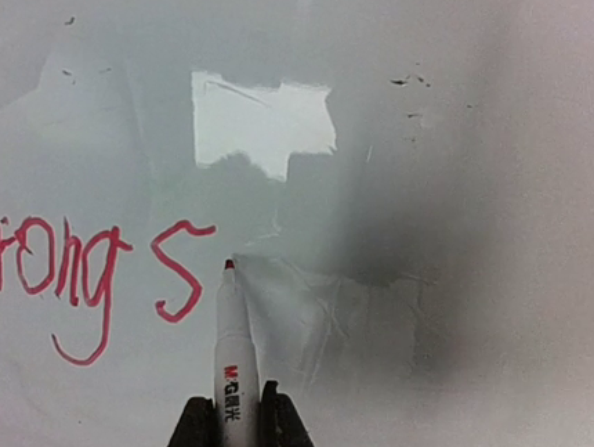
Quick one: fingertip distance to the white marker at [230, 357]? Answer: Around 1.4 centimeters to the white marker at [230, 357].
